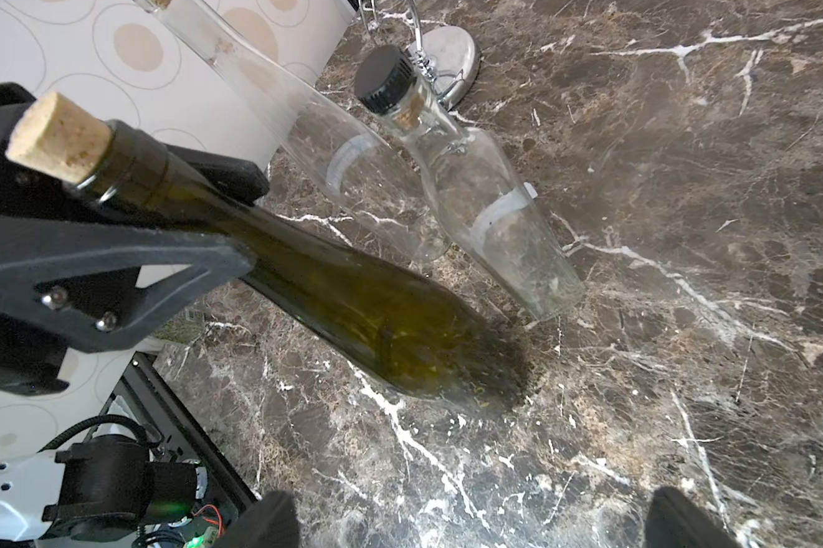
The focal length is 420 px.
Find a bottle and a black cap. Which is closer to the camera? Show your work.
Bottle: at (492, 219), depth ~ 25.4 cm
Black cap: at (384, 79), depth ~ 18.1 cm
Depths: 18.1 < 25.4
Closer: black cap
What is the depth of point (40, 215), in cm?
15.5
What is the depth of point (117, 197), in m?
0.14
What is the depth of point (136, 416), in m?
0.64
